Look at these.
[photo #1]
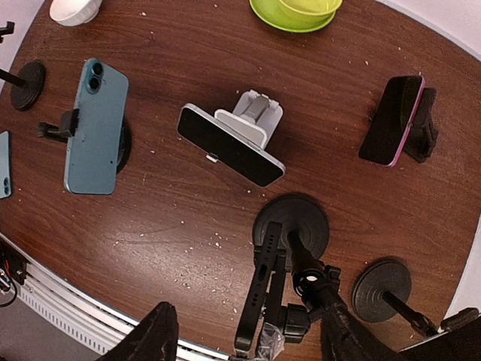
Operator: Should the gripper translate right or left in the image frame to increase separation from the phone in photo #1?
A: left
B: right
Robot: A
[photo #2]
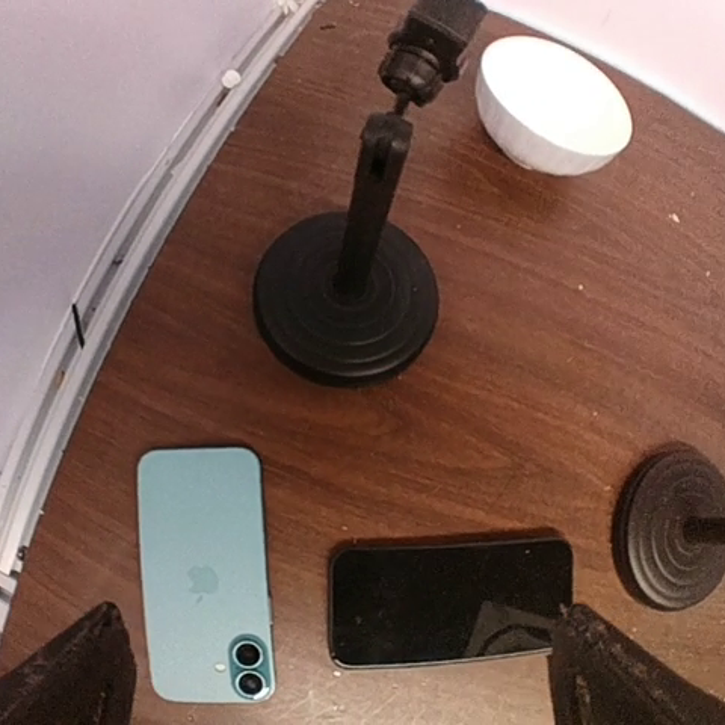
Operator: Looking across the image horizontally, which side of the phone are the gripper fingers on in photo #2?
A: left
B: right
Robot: B
